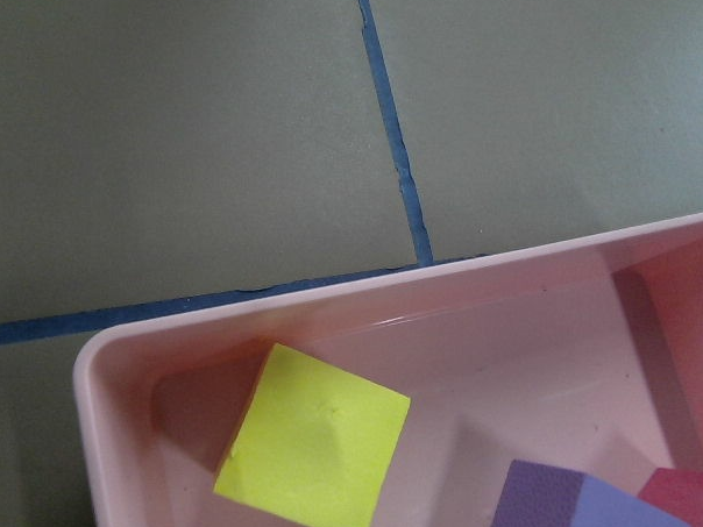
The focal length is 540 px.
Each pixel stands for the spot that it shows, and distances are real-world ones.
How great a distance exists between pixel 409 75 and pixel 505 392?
20.4 centimetres

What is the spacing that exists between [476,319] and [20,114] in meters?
0.270

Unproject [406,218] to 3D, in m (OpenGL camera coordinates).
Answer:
(0.033, 0.027, -0.320)

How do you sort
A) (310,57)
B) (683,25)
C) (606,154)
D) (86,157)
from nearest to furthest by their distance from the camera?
1. (86,157)
2. (310,57)
3. (606,154)
4. (683,25)

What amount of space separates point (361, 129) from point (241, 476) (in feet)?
0.680

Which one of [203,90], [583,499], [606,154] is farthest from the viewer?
[606,154]

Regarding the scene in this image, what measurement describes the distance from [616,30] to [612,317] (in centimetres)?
21.9

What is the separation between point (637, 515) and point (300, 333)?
17.3 cm

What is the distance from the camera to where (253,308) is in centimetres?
18.3

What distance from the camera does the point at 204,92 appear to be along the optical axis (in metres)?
0.309

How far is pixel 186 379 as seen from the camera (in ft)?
0.876

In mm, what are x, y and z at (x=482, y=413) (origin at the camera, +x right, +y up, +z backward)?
(72, -83, -299)

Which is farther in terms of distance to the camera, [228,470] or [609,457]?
[609,457]

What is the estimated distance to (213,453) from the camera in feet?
0.858

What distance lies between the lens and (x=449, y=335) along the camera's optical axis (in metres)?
0.306

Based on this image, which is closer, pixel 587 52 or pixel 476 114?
pixel 476 114

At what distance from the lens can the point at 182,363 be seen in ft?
0.799

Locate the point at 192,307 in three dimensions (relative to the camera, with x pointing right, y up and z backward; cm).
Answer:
(-8.1, -2.3, -27.7)

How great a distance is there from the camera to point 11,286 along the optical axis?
0.259 m

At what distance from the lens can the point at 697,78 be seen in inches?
16.13

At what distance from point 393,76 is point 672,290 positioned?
218 mm

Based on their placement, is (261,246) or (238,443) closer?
(238,443)

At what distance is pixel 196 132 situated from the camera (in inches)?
11.88
